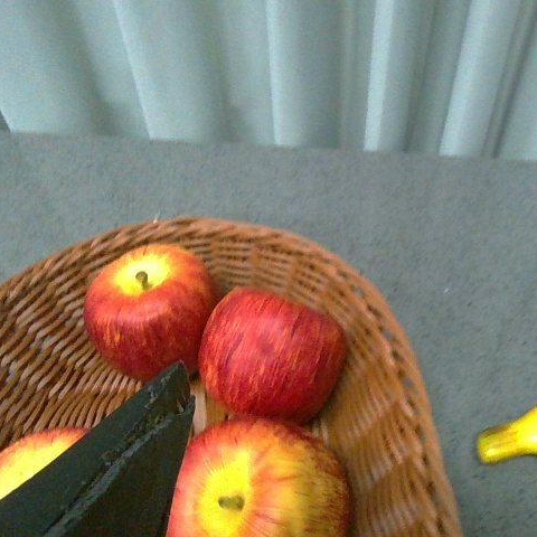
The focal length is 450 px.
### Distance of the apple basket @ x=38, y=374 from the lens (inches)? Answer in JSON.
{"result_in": 9.7}

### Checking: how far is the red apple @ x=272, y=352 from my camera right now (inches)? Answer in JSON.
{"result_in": 7.6}

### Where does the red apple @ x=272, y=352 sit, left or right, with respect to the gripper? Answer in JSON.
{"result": "left"}

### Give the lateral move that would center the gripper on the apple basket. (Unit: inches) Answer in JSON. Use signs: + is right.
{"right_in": -6.7}

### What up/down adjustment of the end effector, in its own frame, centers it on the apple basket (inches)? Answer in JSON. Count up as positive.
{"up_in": -4.0}

